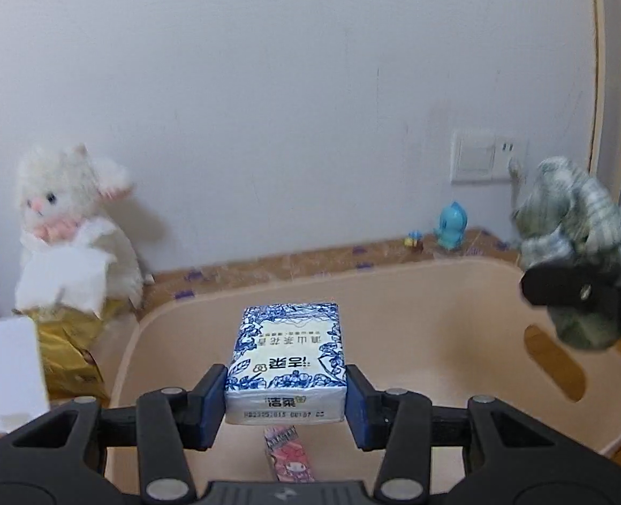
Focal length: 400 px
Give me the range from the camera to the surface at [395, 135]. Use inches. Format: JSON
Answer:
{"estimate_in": 23.3}
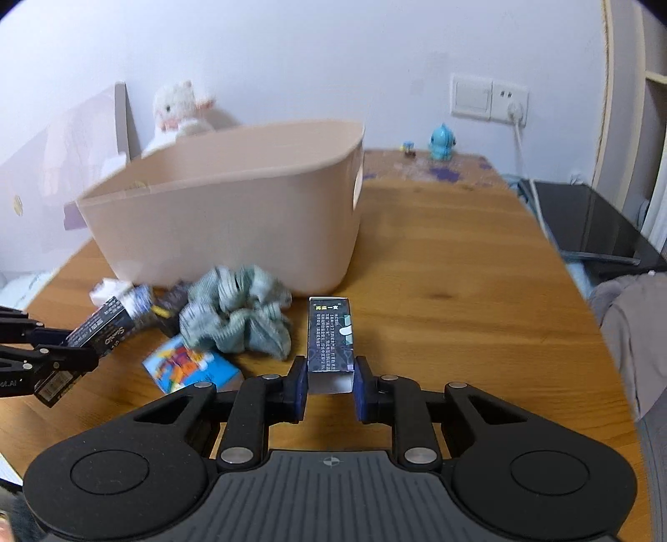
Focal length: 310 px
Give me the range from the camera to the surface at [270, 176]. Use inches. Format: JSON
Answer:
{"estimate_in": 7.3}
